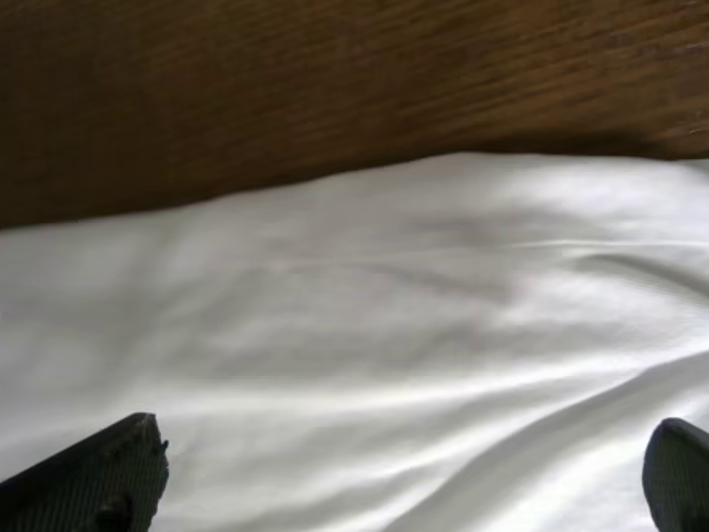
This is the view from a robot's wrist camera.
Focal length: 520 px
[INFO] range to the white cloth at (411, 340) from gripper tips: 5.7 cm.
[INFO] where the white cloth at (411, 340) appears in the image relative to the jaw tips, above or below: Above.
